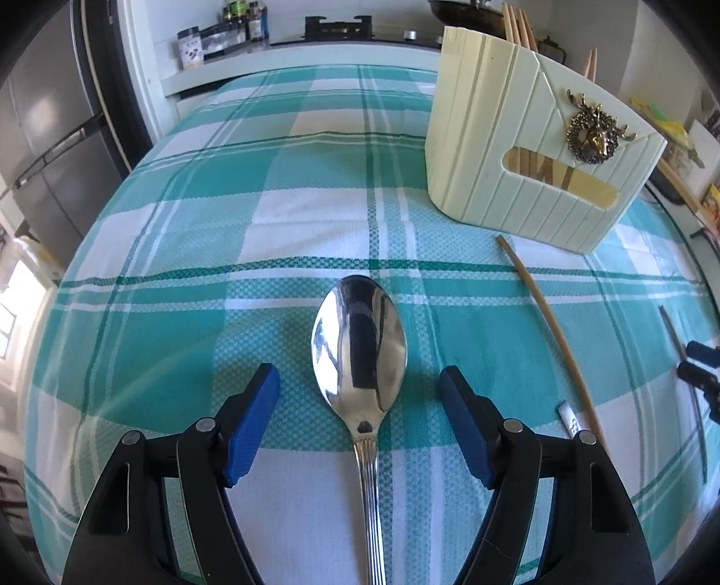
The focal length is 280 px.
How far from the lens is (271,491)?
9.2 centimetres

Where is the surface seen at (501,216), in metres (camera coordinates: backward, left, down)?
(-0.161, -0.096, -0.054)

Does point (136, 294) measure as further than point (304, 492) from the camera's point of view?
Yes

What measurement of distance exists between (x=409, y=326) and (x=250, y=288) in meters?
0.086

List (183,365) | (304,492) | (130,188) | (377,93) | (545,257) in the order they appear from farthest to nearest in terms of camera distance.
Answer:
(377,93)
(130,188)
(545,257)
(183,365)
(304,492)

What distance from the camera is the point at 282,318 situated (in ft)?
0.440

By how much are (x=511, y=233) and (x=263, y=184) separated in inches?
7.32

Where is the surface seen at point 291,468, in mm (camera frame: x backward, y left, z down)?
(-98, 27, 71)

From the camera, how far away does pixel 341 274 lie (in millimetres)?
149

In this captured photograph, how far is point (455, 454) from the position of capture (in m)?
0.102

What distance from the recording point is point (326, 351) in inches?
4.19

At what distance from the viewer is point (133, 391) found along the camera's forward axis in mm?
107

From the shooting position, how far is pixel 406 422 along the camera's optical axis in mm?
110

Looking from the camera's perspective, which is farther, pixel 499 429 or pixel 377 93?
pixel 377 93

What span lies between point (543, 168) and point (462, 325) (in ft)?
0.350

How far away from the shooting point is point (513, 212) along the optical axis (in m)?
0.156

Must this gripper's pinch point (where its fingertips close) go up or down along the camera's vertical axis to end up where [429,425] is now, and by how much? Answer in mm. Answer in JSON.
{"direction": "down", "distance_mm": 21}

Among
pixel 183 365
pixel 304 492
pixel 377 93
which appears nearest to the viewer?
pixel 304 492

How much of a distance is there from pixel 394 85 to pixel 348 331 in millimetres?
439

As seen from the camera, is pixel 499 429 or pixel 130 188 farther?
pixel 130 188

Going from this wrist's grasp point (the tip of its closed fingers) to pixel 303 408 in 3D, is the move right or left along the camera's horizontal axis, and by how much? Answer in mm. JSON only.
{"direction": "left", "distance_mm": 23}

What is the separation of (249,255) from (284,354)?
0.067m

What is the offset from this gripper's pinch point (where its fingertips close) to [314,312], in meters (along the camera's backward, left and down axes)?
(-0.006, 0.021, -0.028)

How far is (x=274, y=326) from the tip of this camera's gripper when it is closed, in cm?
4.5

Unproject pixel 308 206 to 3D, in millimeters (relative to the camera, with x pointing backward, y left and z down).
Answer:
(-178, 33, -62)

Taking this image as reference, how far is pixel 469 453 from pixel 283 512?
78 mm

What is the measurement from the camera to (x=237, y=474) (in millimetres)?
61
